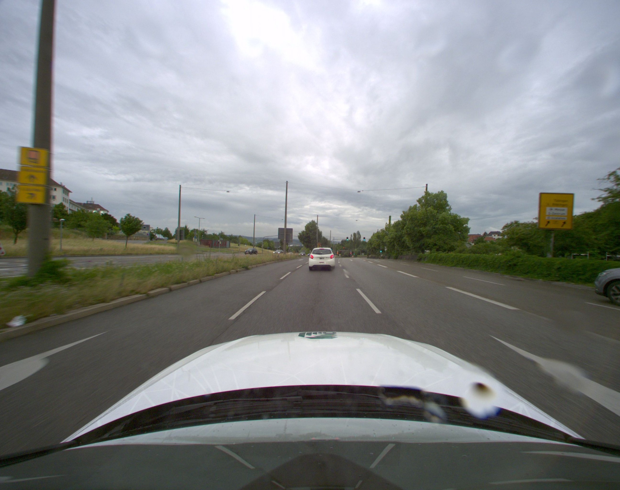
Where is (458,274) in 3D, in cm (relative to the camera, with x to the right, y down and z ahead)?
(825, 176, 1326)

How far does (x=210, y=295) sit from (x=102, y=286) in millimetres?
2738

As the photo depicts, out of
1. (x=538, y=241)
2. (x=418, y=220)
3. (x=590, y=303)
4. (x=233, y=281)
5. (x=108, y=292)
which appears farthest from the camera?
(x=418, y=220)

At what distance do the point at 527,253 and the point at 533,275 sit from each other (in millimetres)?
2268

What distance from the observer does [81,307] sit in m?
5.32

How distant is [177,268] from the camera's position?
10.4 meters

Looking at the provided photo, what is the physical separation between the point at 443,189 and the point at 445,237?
7690 millimetres

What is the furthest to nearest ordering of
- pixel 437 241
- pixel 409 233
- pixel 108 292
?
pixel 409 233, pixel 437 241, pixel 108 292

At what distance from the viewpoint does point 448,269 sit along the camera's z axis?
17.2 metres

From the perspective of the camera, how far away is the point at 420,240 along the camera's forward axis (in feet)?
103

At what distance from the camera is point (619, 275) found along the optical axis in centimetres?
662

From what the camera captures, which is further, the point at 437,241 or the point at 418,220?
the point at 418,220

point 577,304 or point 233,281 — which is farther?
point 233,281

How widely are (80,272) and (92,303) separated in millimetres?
2132

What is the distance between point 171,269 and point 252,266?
7638 mm

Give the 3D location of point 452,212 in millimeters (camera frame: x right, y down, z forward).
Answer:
(16888, -3779, 28363)

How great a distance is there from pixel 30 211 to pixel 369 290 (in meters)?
40.5

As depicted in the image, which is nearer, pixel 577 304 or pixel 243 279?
pixel 577 304

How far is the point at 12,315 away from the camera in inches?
168

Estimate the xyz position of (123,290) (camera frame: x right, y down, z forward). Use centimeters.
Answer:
(-547, 133, 666)

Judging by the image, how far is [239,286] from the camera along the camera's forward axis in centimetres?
880

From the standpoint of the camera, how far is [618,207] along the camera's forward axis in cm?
1140

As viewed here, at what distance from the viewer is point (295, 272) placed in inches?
510
